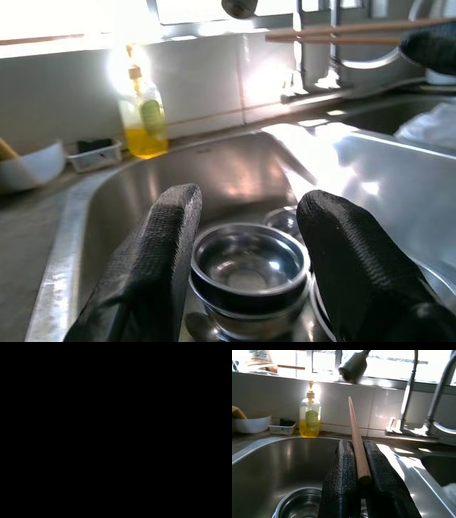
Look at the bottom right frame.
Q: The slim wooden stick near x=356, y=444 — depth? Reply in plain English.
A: The camera is separated from the slim wooden stick near x=356, y=444 by 0.085 m.
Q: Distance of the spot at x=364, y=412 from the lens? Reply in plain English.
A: From the viewpoint of this photo, the spot at x=364, y=412 is 0.527 m away.
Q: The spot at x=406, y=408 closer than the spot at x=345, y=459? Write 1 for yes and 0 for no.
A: 0
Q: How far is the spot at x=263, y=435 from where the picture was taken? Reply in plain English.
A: The image puts the spot at x=263, y=435 at a depth of 0.465 m.
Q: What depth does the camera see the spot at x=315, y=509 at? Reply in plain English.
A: The spot at x=315, y=509 sits 0.387 m from the camera.
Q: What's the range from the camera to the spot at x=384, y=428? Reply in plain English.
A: The distance between the camera and the spot at x=384, y=428 comes out to 0.543 m.
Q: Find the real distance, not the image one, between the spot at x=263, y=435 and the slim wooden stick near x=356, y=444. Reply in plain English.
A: Measured point to point, the spot at x=263, y=435 and the slim wooden stick near x=356, y=444 are 0.467 m apart.
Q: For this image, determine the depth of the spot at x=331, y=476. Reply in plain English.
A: Relative to the camera, the spot at x=331, y=476 sits at a depth of 0.062 m.
